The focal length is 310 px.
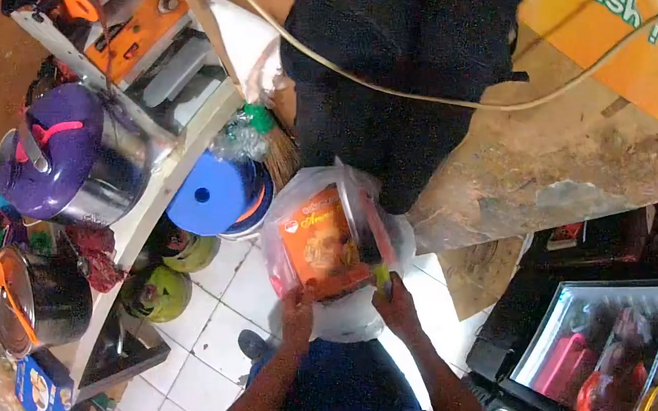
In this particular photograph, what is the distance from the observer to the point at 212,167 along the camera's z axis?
0.724 metres

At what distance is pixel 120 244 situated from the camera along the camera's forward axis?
1.854 ft

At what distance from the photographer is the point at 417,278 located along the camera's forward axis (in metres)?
1.305

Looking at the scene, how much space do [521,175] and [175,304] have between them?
1.244 meters

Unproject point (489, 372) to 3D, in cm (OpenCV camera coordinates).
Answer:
(67.1, 63.8, 98.5)

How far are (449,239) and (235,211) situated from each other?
61.7 centimetres

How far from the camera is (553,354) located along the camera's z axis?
83.0 centimetres

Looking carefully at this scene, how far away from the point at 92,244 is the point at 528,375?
4.691ft

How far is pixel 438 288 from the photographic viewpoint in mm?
1290

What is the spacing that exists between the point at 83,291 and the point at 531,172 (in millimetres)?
910

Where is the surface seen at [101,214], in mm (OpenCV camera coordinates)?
(-448, 1, 491)

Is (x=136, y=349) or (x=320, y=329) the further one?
(x=136, y=349)

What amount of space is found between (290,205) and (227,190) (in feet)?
0.712

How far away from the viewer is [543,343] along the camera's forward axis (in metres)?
0.887

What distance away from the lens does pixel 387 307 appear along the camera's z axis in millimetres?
524

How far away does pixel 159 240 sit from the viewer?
3.303 feet

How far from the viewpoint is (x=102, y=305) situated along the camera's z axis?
54.5cm

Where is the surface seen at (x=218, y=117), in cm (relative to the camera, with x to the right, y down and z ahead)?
(-25.1, -21.3, 66.9)

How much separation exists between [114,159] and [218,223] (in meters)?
0.327
